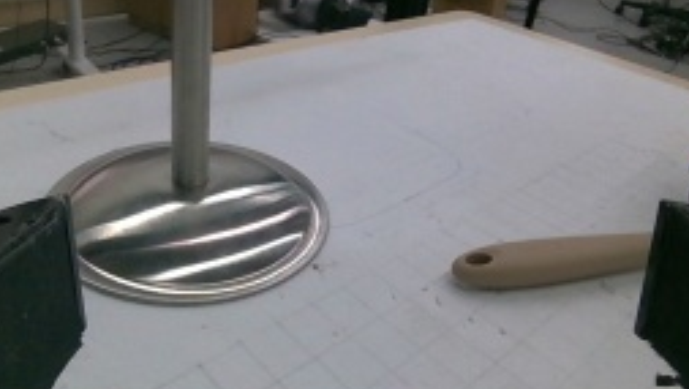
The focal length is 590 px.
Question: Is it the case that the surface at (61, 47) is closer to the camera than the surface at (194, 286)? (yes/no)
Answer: no

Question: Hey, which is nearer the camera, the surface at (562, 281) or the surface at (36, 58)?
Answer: The surface at (562, 281) is nearer.

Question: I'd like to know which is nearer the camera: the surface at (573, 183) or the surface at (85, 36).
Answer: That would be the surface at (573, 183).

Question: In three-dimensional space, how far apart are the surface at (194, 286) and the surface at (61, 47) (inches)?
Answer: Somewhere around 85.7 inches.

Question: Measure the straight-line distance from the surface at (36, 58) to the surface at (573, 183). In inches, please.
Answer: I get 85.3 inches.

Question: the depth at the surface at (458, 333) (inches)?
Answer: Around 10.4 inches.

